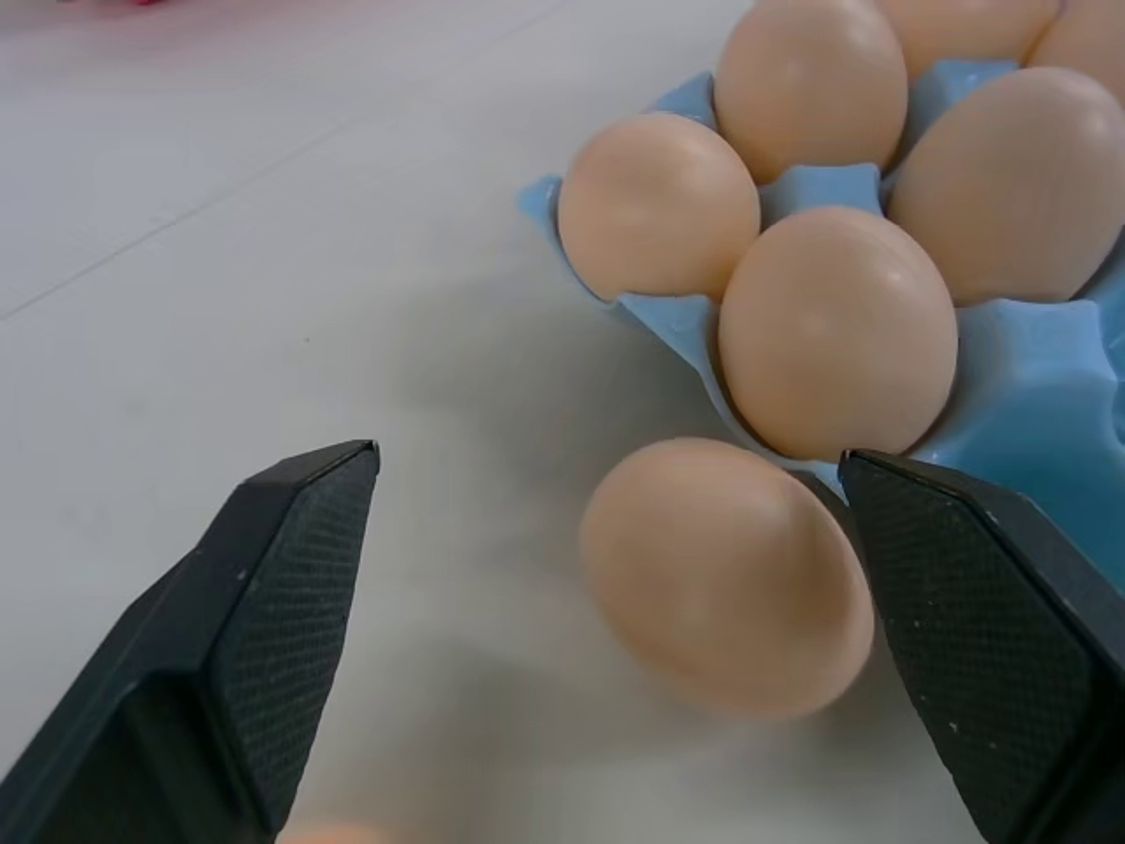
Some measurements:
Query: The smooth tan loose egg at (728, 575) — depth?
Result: 0.096 m
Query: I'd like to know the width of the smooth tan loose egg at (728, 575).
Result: 0.048 m
